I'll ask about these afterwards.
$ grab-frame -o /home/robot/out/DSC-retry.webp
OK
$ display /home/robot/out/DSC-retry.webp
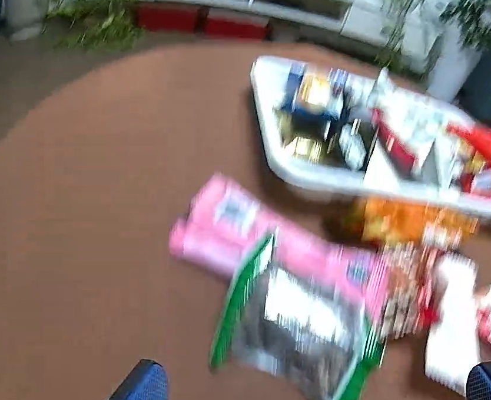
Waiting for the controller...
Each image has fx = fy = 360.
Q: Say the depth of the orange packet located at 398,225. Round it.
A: The camera is 23 cm from the orange packet located at 398,225.
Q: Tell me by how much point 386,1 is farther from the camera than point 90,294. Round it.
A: 147 cm more distance.
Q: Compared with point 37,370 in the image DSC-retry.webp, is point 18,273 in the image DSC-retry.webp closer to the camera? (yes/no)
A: no
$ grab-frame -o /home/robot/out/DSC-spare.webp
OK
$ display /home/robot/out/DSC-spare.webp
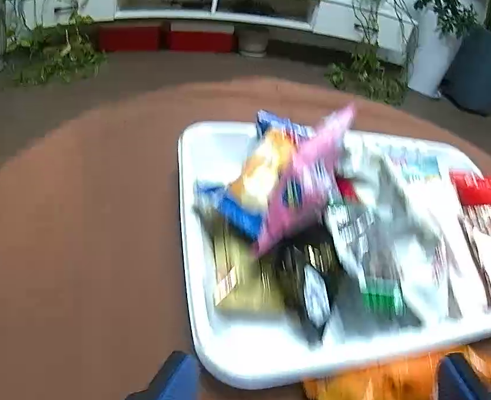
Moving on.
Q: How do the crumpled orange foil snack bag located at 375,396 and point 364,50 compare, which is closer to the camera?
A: I'd say the crumpled orange foil snack bag located at 375,396.
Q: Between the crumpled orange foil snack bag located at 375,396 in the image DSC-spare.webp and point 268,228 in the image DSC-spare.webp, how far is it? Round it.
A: 10 cm or so.
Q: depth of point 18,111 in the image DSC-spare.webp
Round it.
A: Maybe 131 cm.
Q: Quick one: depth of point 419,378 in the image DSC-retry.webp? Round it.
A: I'd say 16 cm.
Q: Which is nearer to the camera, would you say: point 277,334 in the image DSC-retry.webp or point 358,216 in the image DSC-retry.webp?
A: Point 277,334 in the image DSC-retry.webp.
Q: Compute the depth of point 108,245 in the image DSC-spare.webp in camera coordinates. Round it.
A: It's 23 cm away.
